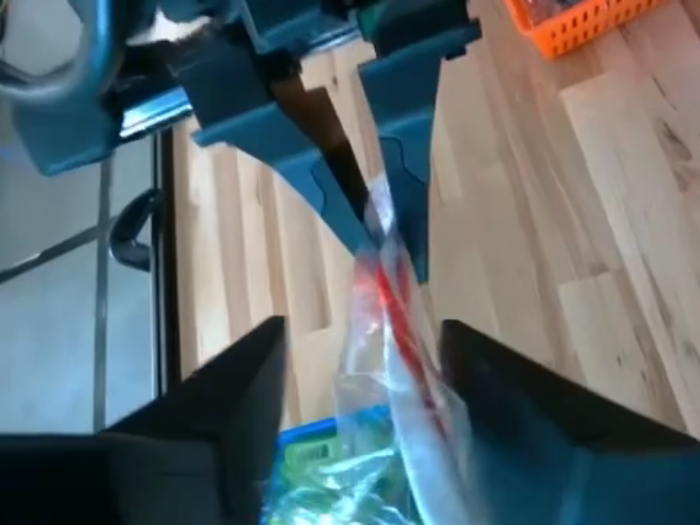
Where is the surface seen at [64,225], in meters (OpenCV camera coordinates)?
(-1.417, -0.184, 2.252)

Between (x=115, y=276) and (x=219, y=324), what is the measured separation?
5.711ft

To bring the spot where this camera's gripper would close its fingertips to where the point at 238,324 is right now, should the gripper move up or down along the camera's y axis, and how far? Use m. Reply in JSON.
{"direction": "down", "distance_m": 0.043}

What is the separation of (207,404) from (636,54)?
1.335 ft

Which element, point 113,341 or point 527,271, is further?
point 113,341

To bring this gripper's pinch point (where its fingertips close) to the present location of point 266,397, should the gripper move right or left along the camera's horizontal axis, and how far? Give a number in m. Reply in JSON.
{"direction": "left", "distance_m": 0.018}

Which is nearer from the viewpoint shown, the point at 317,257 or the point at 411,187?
the point at 411,187

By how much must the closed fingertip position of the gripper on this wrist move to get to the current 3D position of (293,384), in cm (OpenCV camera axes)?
(-5.5, 9.0, 31.3)

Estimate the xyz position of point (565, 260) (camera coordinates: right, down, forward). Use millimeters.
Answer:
(152, -1, 344)

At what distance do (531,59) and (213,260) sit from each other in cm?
35.8

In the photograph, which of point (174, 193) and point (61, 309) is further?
point (61, 309)

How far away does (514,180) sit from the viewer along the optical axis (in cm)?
37.5

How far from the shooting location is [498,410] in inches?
3.11

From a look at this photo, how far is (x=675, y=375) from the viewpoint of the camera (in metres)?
0.298

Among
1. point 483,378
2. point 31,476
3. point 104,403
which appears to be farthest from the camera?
point 104,403

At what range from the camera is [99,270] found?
6.642 ft

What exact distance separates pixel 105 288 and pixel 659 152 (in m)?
2.091

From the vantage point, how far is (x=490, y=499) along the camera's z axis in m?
0.083

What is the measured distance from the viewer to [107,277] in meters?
2.002

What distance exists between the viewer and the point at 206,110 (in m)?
0.137

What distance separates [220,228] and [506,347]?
46.2cm

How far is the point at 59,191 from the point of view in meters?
2.351

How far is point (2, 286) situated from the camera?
7.893 ft

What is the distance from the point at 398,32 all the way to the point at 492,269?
268 mm

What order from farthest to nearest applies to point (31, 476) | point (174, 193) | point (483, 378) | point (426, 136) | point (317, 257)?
1. point (174, 193)
2. point (317, 257)
3. point (426, 136)
4. point (483, 378)
5. point (31, 476)

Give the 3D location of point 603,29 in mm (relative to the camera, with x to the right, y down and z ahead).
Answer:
(187, -173, 361)

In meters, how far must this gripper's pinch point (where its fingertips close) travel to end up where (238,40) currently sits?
0.093
